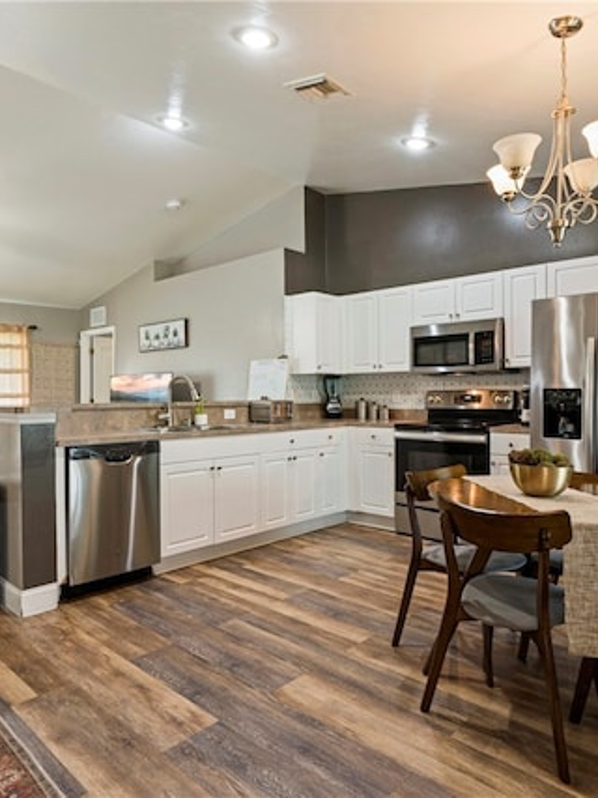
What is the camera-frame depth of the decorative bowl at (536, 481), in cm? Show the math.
Opposite edges: (510, 475), (569, 477)
Real size parallel to the image plane: about 23.3 cm
Apparent size = sqrt((569 - 510)^2 + (477 - 475)^2) = 59 px
Focal length: about 560 px
Distance = focal length * real size / apparent size = 560 * 23.3 / 59 = 221.2 cm
